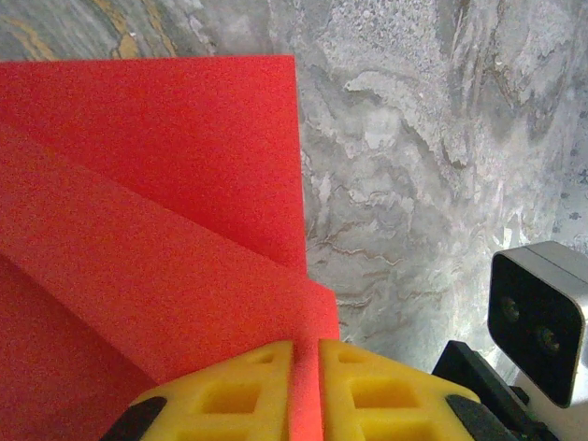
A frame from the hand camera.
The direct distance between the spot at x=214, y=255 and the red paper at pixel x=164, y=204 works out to 0.014 m.
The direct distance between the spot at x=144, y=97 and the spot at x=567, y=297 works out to 0.123 m.
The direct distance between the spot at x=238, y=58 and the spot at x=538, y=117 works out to 0.314 m.
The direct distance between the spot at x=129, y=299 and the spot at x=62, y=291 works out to 0.011 m.
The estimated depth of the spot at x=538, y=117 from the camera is 0.302 m.
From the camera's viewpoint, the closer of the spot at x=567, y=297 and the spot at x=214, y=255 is the spot at x=214, y=255.
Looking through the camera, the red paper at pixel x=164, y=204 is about 0.074 m away.
